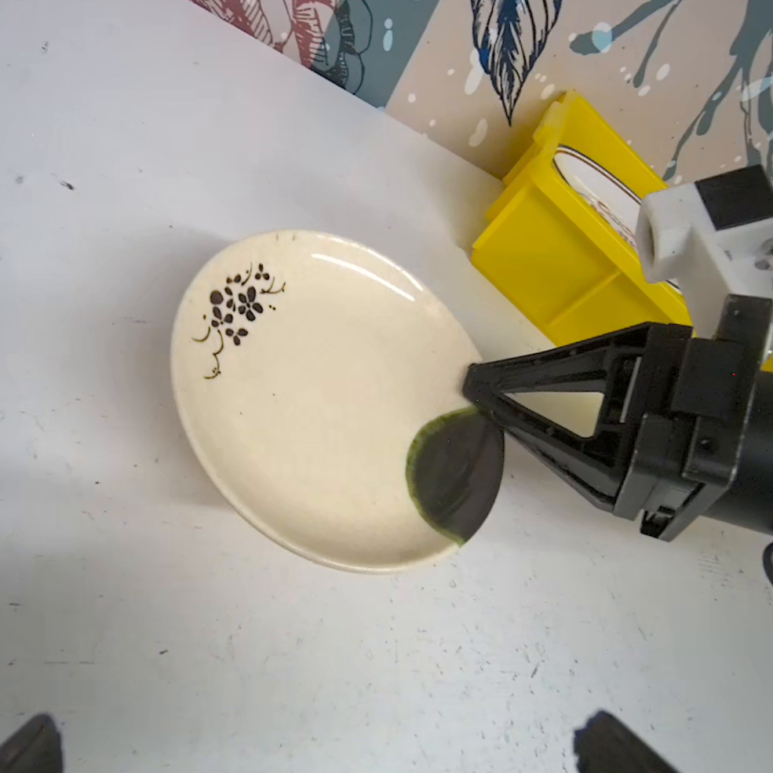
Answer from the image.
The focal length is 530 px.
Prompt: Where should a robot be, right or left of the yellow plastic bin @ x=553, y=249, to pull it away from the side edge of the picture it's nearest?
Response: left

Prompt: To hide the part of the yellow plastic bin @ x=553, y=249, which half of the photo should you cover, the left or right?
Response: right

